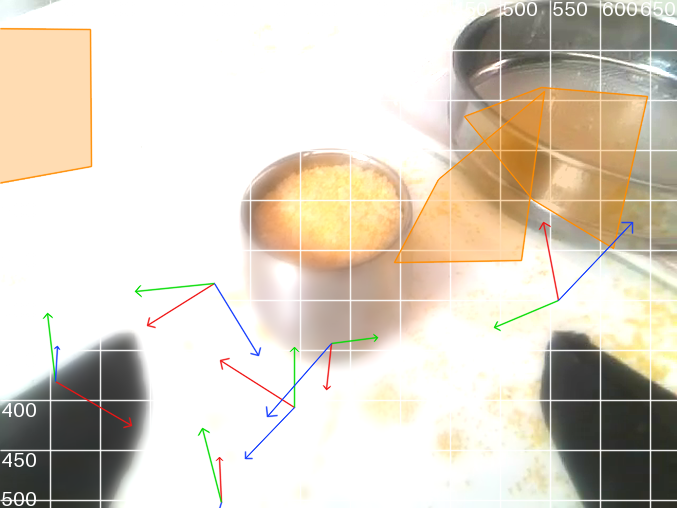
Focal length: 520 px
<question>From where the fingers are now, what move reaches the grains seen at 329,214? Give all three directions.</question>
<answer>left 0.2in, up 0.2in, forward 3.7in</answer>
